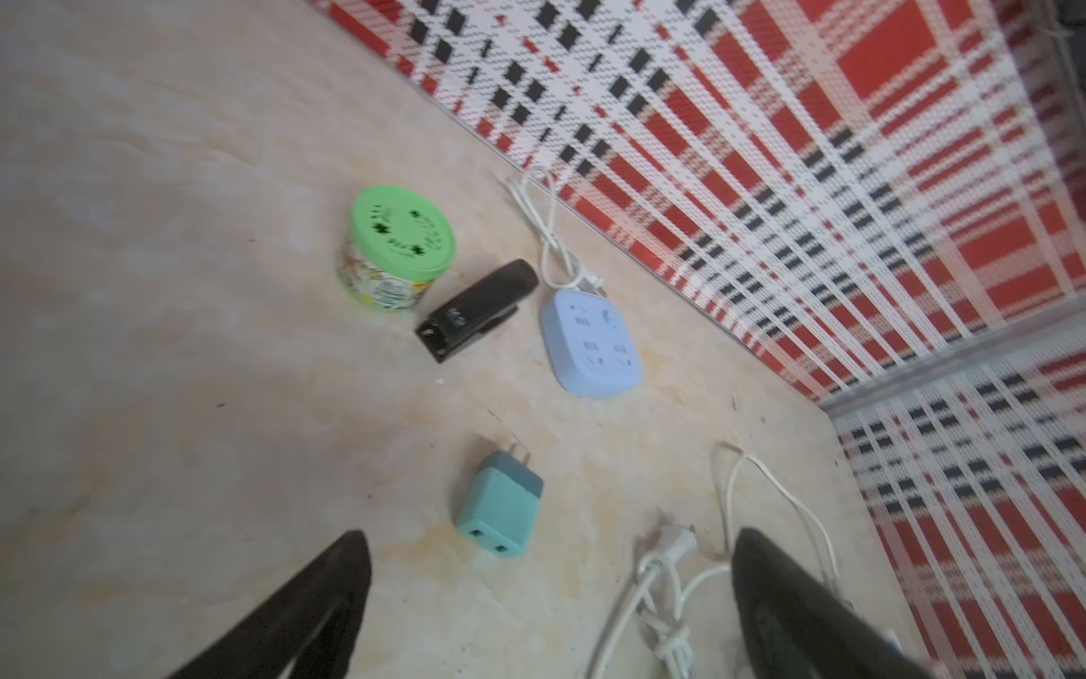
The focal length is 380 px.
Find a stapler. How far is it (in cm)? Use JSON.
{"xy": [478, 309], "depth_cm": 27.7}
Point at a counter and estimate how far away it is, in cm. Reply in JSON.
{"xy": [176, 295], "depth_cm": 20.2}
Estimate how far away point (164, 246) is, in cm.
21.0
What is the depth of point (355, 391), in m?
0.235
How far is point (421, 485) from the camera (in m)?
0.232
